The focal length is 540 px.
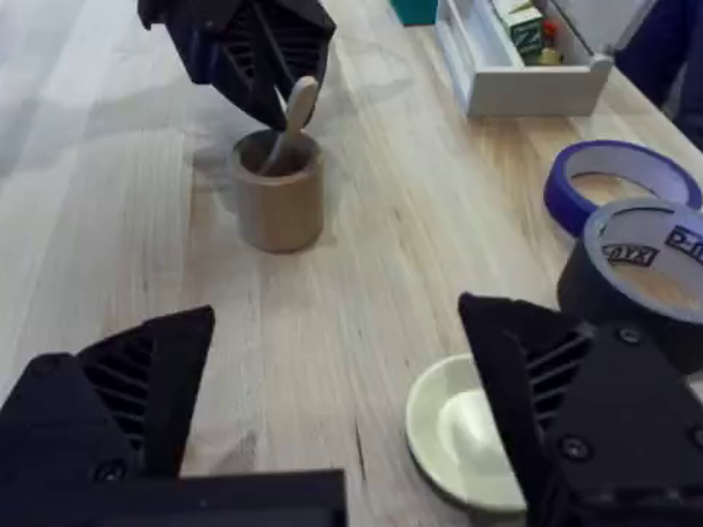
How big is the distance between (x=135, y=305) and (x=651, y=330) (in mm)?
283

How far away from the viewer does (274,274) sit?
0.337 metres

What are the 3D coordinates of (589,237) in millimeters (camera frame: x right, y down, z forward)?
(130, -14, 298)

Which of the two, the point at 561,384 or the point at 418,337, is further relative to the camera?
the point at 418,337

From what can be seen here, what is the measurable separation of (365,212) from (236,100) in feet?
0.405

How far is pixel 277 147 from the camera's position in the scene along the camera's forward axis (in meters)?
0.314

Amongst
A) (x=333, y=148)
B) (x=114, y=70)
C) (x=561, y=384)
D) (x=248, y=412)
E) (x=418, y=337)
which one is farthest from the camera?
(x=114, y=70)

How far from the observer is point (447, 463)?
0.252m

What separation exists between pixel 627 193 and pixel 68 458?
402mm

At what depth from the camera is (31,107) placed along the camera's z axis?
457 mm

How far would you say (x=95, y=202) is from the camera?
14.87 inches

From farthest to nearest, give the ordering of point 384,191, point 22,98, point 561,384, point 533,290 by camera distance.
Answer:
point 22,98 > point 384,191 > point 533,290 > point 561,384

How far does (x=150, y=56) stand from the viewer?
524mm

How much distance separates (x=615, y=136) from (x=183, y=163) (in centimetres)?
35.2

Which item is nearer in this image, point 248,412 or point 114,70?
point 248,412

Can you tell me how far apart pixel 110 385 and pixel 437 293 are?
0.225m

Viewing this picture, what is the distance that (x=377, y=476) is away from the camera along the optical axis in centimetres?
25.4

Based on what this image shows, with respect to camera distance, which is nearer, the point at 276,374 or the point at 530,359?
the point at 530,359

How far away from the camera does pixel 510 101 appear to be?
456mm

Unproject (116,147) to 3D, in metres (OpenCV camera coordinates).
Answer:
(-0.189, -0.094, 0.423)

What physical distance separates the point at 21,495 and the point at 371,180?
330 millimetres

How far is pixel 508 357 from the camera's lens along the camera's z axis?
14.6 cm

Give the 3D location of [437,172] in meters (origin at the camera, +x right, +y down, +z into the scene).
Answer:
(0.065, -0.070, 0.412)
